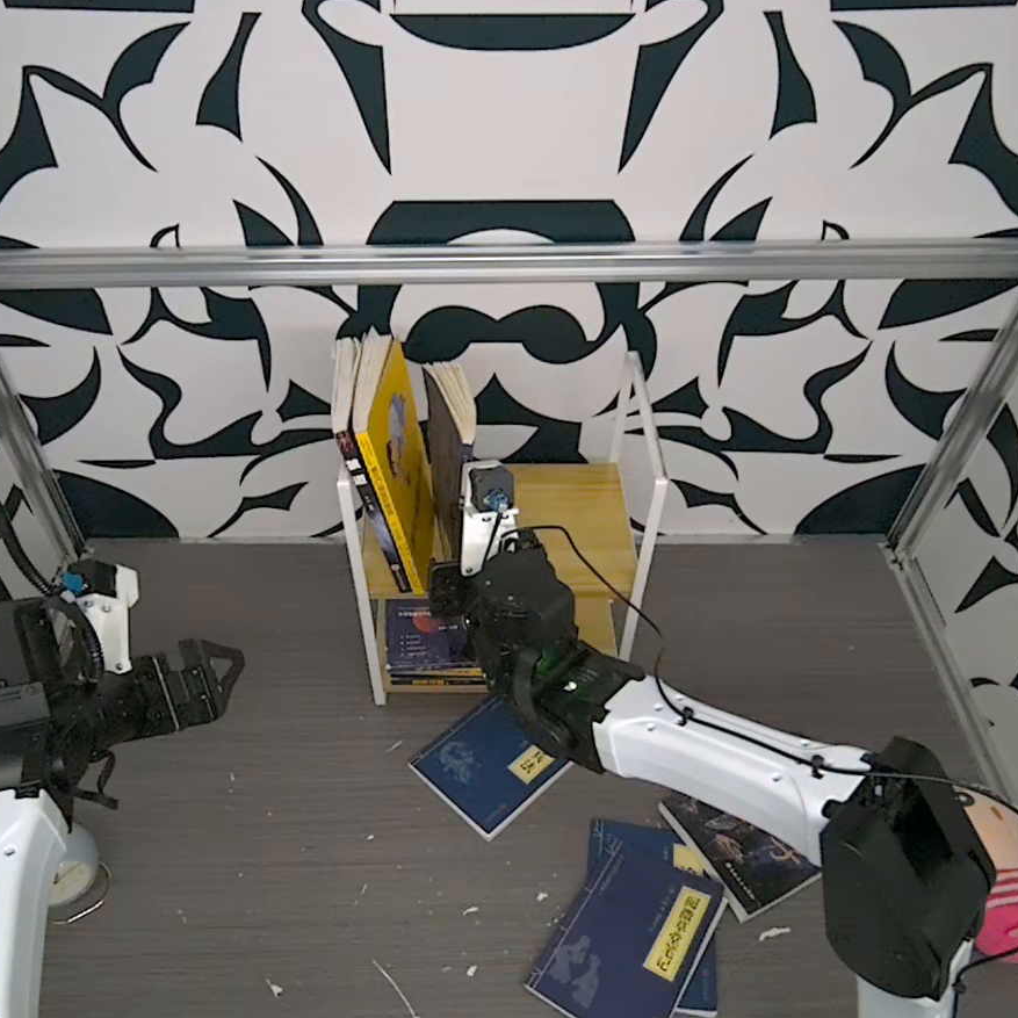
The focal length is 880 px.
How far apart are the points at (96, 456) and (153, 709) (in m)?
0.613
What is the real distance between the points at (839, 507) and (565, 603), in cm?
78.7
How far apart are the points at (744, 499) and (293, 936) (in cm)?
83.8
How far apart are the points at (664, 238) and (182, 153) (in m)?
0.513
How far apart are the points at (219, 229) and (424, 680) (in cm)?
54.3
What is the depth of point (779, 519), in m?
1.271
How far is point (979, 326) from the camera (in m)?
1.032
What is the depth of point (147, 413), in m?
1.118
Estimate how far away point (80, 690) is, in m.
0.653
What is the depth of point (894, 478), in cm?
120.9
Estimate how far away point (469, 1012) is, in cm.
84.0
